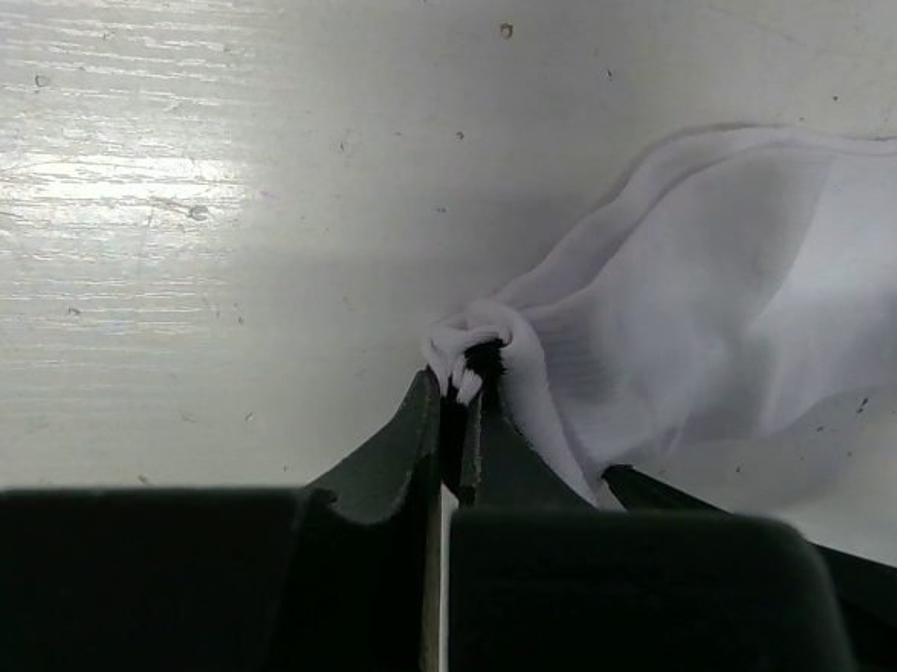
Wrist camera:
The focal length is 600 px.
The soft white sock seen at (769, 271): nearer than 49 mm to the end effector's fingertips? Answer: no
